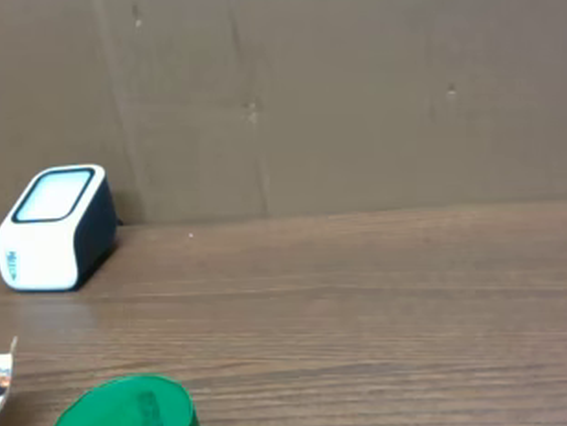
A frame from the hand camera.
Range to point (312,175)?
63.8 centimeters
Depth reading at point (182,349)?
44.9 centimeters
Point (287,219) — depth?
65.2 centimeters
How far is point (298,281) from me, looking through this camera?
52.0 centimeters
